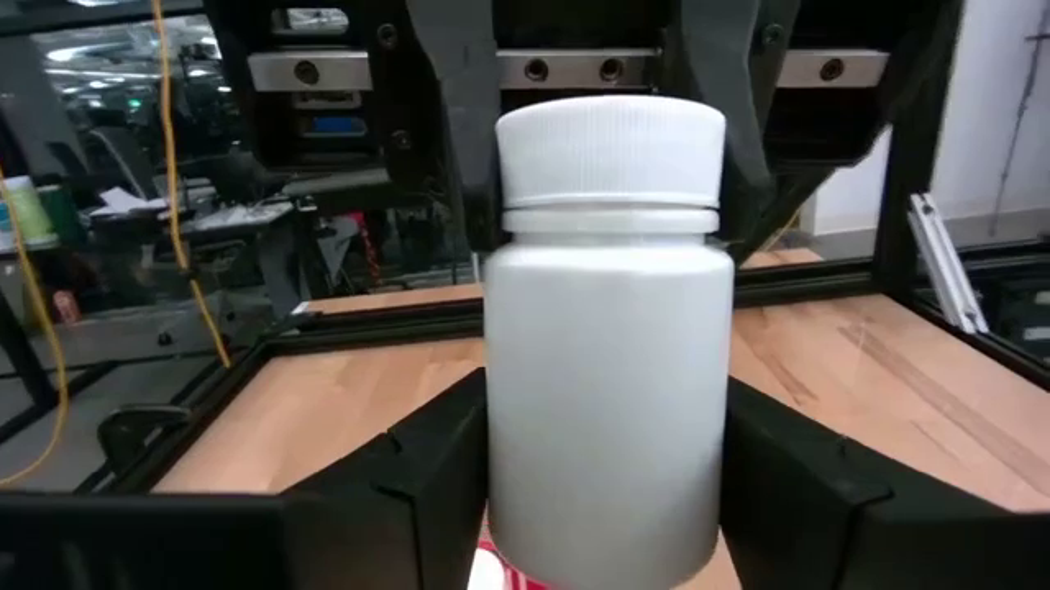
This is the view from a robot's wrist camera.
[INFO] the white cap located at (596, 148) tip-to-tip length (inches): 1.3
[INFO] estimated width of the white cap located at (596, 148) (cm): 1.5
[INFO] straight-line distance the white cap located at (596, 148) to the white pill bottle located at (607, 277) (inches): 0.7
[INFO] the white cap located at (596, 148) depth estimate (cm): 7.4
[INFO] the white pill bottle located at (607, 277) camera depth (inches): 2.9
